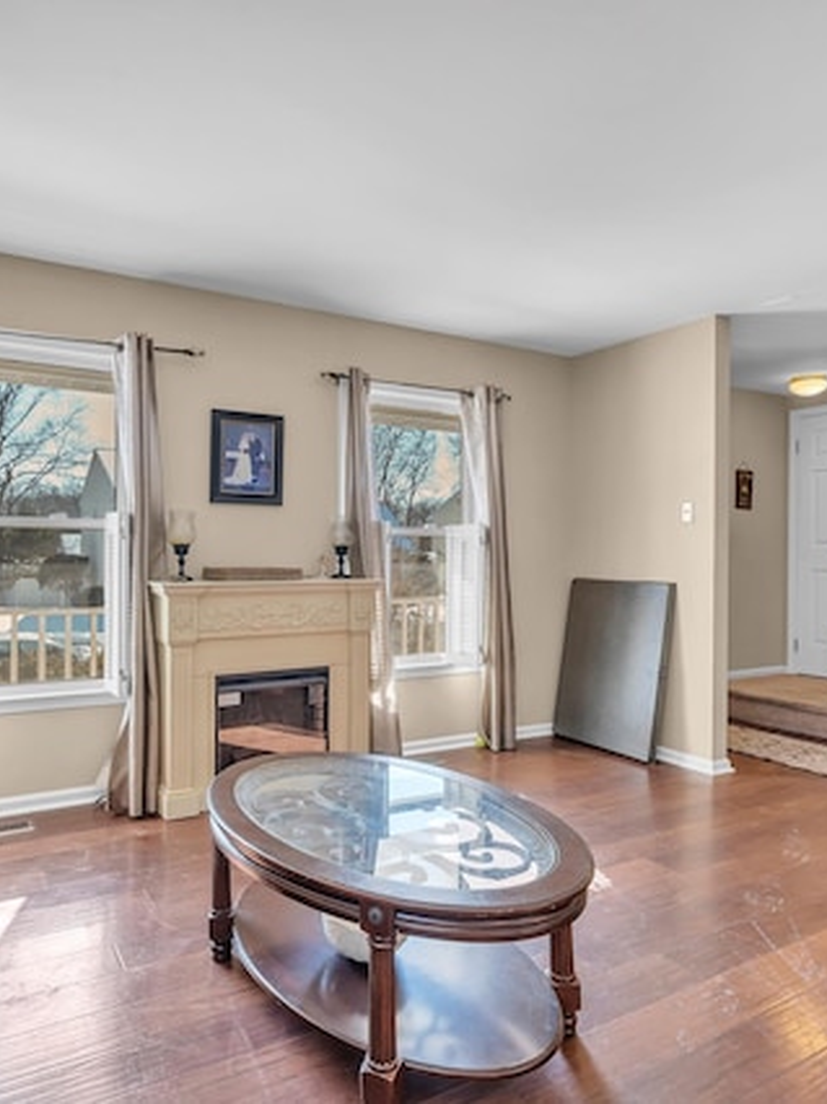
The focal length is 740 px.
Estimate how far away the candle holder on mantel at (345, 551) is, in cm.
399.6
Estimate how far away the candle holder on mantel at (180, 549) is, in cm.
349.2
